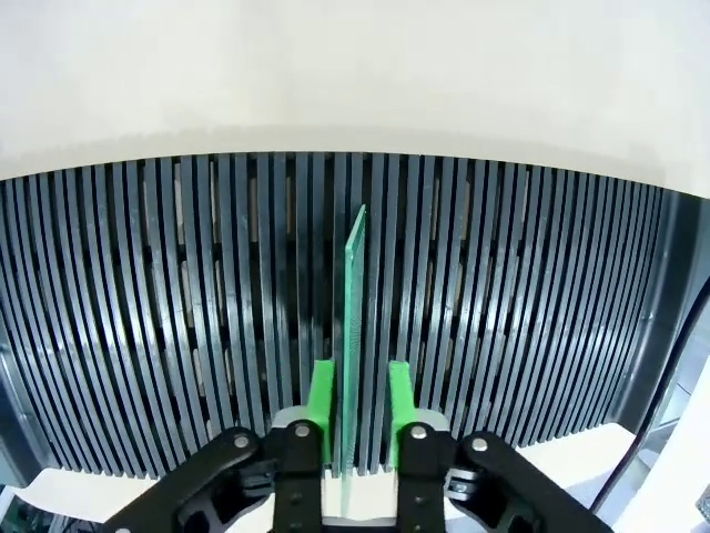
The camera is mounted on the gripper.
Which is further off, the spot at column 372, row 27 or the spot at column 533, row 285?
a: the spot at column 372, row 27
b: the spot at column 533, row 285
b
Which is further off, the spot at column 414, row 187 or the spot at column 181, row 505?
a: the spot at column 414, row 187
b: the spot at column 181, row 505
a
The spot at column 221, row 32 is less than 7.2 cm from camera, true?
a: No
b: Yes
a
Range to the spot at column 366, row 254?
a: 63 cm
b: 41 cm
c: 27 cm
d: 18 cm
d
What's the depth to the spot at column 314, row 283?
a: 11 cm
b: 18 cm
b
